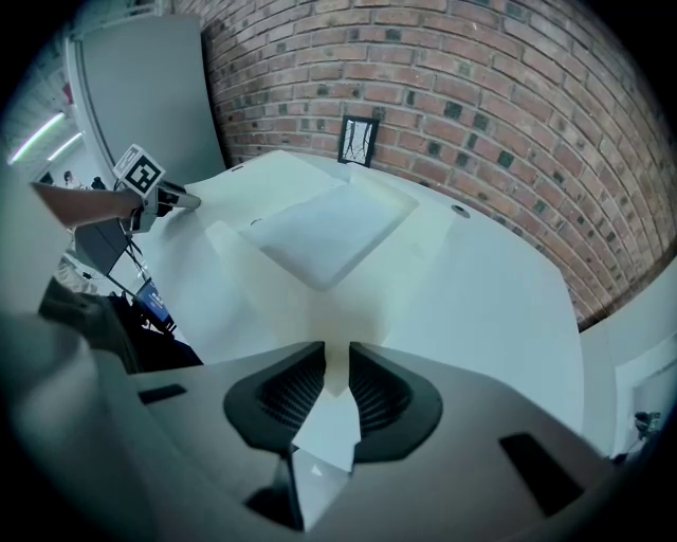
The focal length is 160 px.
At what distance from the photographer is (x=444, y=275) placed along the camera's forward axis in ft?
0.76

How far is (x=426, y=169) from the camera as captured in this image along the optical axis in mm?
399

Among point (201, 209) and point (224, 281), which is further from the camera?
point (201, 209)

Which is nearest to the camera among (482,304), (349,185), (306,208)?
(482,304)

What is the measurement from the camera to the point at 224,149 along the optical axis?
703 mm

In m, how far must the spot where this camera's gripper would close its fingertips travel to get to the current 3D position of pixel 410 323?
0.13

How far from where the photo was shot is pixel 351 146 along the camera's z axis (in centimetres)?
43.5

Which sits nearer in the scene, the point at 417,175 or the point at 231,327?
the point at 231,327

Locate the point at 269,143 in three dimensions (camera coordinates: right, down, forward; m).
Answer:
(-0.298, -0.540, 0.571)

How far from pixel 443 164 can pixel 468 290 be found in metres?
0.37

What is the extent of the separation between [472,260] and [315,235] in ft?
0.98

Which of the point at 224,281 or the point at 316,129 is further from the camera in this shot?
the point at 316,129

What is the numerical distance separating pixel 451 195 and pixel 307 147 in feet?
1.75

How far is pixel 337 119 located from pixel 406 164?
0.26 meters

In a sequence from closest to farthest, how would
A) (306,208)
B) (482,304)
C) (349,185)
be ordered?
(482,304) < (306,208) < (349,185)

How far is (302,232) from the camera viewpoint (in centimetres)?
25.8

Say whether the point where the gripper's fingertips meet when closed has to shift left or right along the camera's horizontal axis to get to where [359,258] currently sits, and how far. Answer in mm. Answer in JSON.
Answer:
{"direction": "right", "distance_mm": 39}

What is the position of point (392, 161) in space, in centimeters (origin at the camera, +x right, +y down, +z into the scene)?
(17.4, -32.7, 43.2)

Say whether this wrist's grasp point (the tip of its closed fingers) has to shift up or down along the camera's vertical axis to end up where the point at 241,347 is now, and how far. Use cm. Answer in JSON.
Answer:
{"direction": "down", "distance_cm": 4.2}

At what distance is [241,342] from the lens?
16.3 cm

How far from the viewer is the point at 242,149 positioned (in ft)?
2.14

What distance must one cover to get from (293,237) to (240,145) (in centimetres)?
82.2

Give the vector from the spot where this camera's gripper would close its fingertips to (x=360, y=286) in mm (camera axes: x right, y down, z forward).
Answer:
(28, -35, 36)

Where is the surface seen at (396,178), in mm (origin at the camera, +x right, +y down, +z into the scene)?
(183, -273, 444)

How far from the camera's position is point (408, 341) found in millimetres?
173

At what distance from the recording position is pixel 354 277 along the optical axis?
0.15 meters

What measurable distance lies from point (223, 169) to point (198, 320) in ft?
3.04
